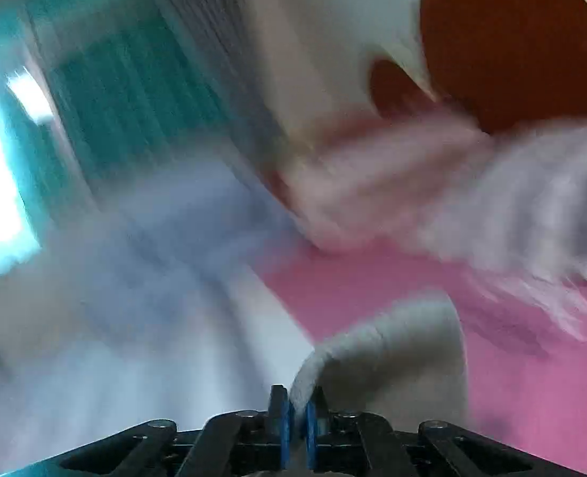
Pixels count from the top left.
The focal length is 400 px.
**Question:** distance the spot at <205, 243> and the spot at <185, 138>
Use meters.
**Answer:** 1.097

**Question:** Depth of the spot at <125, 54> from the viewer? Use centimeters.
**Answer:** 169.4

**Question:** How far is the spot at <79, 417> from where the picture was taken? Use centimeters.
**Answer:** 46.5

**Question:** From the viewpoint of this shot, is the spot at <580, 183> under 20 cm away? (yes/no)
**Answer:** No.

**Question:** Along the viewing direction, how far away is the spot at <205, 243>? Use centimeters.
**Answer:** 85.6

